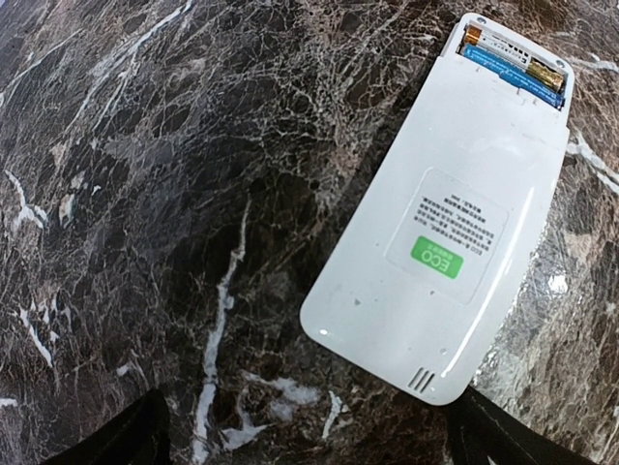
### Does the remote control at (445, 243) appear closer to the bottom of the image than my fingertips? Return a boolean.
False.

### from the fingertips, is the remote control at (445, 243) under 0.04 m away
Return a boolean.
false

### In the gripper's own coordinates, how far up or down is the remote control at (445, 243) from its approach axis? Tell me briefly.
It's 4.9 cm up.

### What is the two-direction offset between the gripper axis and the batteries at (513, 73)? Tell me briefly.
It's 7.2 cm right and 10.2 cm up.

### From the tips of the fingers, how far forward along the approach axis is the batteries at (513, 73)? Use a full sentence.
The forward offset of the batteries at (513, 73) from the gripper's fingertips along the gripper's axis is 4.5 cm.

